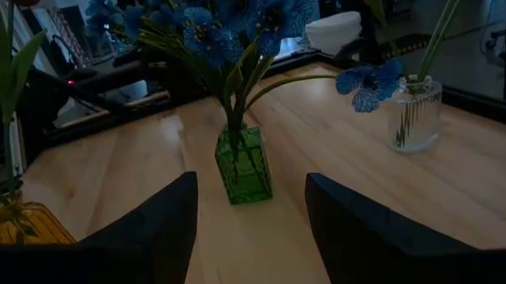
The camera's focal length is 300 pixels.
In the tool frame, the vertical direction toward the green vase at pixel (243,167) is down.
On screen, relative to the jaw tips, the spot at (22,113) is higher.
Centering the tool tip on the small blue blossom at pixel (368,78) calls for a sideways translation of 7 centimeters to the right.
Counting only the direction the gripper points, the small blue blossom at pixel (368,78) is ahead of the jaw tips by 8 centimeters.
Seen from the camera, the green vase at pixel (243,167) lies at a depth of 32 centimeters.
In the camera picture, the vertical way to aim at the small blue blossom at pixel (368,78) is up.
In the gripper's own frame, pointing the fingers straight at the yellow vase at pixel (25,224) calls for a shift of 19 centimeters to the left and 11 centimeters down.
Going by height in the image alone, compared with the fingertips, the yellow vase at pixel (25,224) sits lower.
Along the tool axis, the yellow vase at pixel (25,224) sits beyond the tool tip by 12 centimeters.
